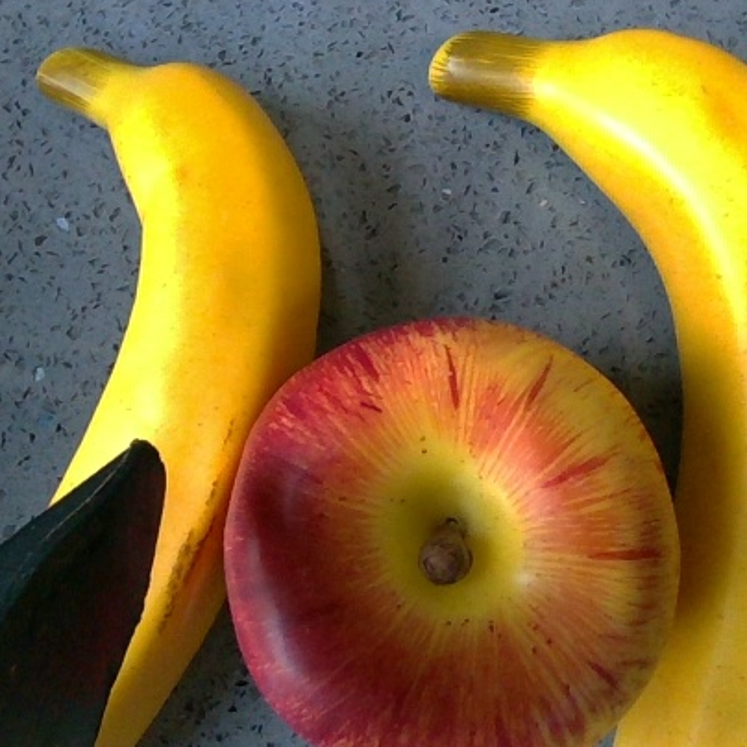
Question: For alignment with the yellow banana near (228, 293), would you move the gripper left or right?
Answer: left

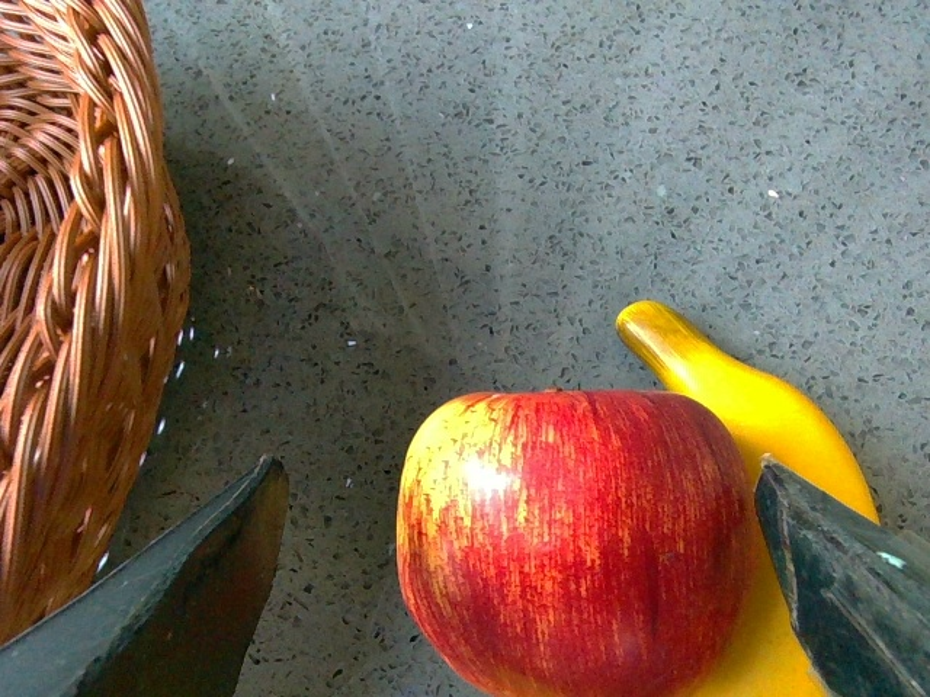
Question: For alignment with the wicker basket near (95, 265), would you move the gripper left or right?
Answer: left

